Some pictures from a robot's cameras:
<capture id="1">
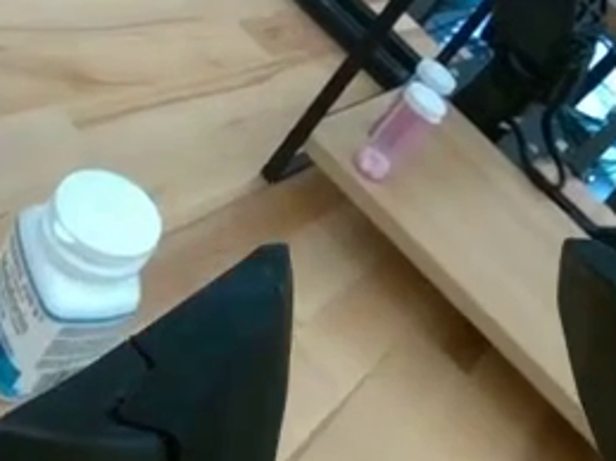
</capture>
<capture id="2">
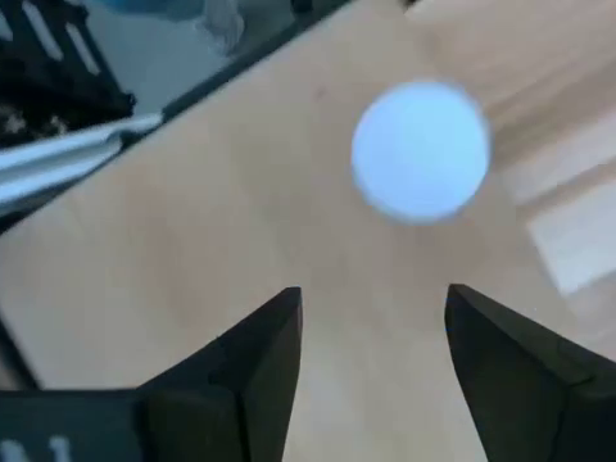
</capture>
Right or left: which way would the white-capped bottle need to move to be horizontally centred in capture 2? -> left
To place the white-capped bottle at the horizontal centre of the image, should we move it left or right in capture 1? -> right
